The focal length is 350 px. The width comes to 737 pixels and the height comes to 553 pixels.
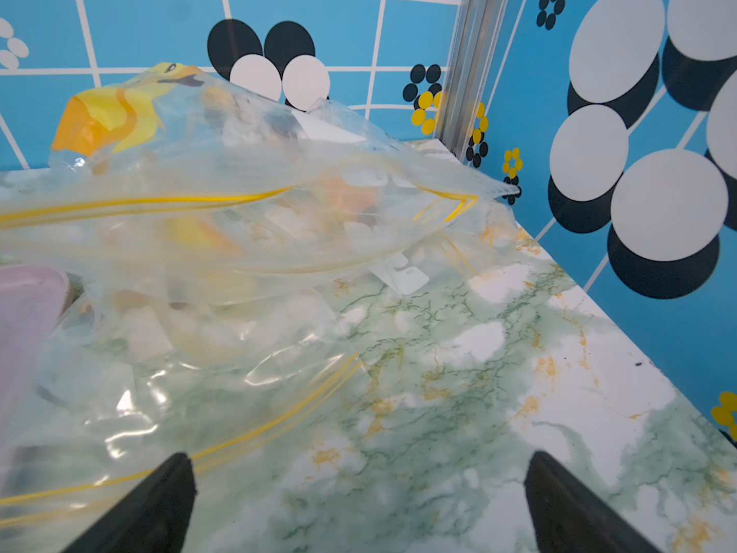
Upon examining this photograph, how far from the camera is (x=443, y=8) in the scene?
405mm

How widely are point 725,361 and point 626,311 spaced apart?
2.68 inches

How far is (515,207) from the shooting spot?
1.342 ft

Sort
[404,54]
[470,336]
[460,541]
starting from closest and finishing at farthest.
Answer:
[460,541]
[470,336]
[404,54]

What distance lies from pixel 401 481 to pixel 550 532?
0.096m

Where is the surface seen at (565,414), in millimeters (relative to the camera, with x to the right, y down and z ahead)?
(114, 75, 207)

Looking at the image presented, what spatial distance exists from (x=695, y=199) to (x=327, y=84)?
0.363 meters

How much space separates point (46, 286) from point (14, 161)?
0.239 m

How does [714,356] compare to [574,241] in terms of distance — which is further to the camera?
[574,241]

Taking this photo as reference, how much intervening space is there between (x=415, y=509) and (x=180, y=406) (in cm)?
13.0

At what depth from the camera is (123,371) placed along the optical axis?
18.8cm

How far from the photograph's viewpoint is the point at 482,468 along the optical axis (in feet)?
0.593

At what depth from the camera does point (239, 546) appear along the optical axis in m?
0.145

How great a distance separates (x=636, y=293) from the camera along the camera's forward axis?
0.985 ft

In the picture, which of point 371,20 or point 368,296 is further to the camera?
point 371,20

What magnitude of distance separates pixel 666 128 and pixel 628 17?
0.300ft

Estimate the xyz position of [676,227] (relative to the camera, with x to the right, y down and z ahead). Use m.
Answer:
(0.227, -0.034, 0.267)

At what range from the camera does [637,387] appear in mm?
226

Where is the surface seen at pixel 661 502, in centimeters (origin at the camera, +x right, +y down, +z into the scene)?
(14.6, 10.6, 18.0)

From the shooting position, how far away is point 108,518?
6.4cm

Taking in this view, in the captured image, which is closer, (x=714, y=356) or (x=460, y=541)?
(x=460, y=541)

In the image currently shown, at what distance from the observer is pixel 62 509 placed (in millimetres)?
142

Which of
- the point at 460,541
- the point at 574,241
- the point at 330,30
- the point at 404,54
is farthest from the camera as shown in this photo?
the point at 404,54
